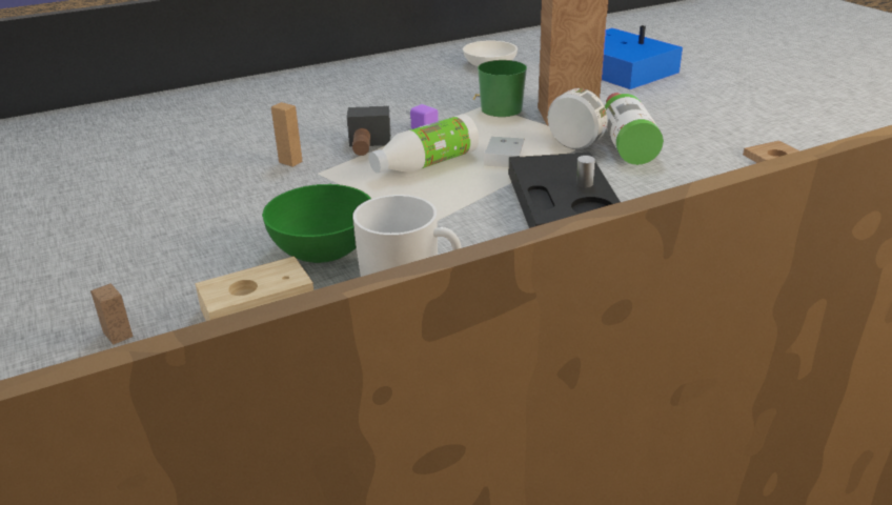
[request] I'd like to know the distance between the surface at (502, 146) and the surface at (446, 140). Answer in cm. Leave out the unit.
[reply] 8.6
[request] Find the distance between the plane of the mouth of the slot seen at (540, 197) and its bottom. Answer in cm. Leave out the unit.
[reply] 0.6
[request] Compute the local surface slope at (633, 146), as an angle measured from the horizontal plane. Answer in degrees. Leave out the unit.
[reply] 90
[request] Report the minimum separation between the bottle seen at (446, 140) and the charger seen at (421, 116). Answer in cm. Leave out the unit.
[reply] 5.9
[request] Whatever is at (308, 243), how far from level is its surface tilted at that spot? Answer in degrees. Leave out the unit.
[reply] 80
